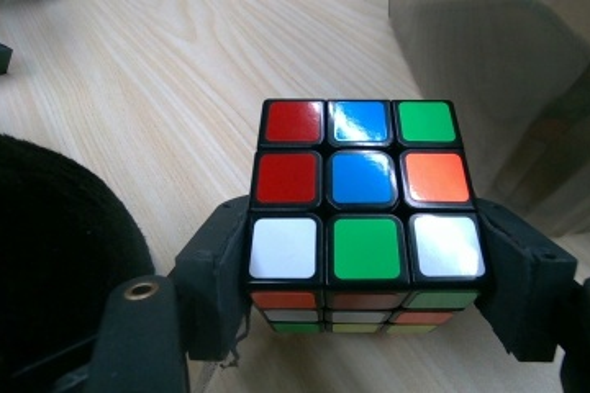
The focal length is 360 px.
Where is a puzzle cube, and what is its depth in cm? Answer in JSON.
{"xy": [363, 197], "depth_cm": 7.6}
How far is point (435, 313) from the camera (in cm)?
8.6
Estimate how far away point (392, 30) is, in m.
0.25
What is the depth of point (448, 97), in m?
0.17
